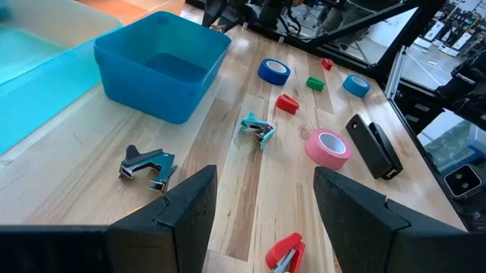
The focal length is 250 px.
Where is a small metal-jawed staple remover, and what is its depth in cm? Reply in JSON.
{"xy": [156, 159], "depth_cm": 24.4}
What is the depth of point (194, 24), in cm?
40.3
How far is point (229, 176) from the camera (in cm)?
28.2
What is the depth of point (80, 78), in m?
0.277
